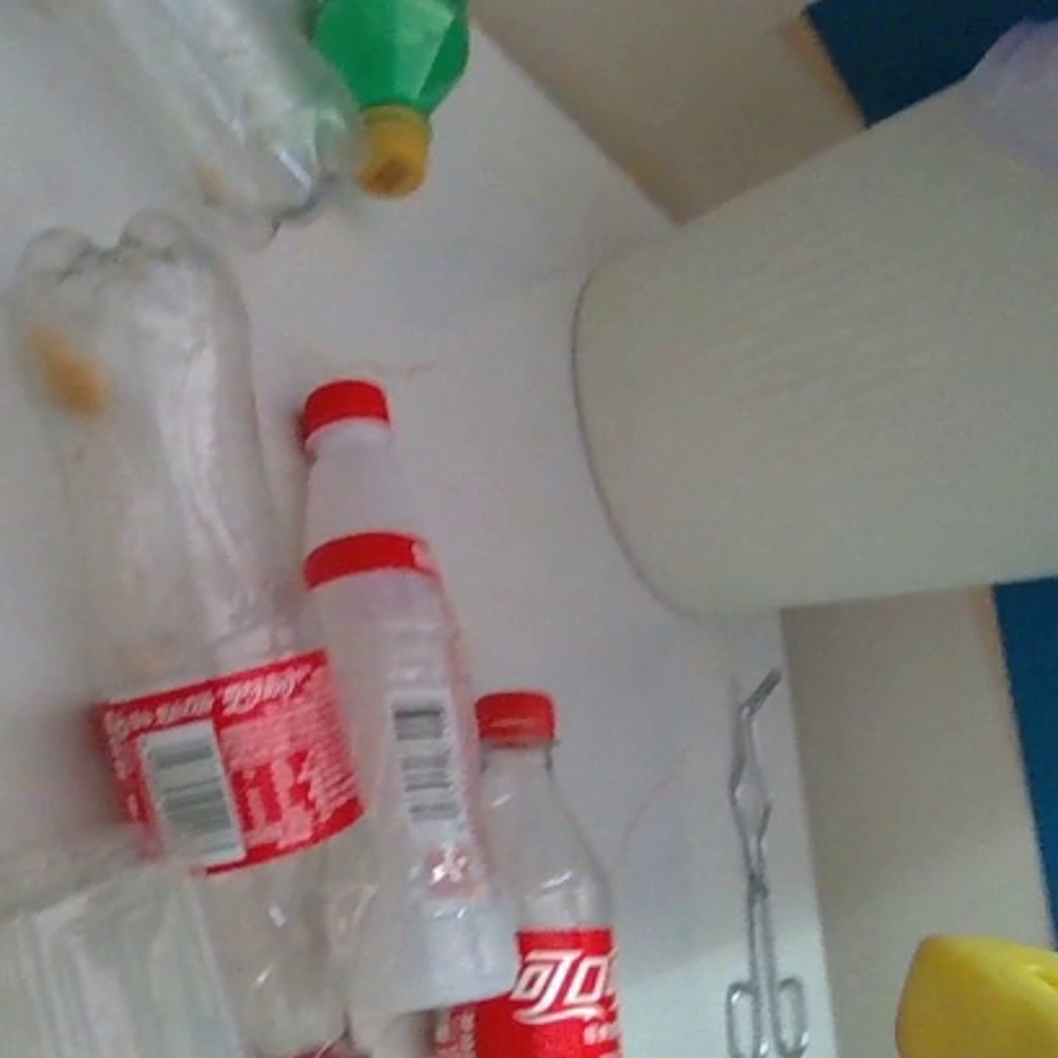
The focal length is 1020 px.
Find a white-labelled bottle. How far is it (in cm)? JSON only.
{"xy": [433, 945], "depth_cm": 28.1}
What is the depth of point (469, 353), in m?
0.461
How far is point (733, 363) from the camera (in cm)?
47.7
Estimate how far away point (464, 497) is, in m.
0.436
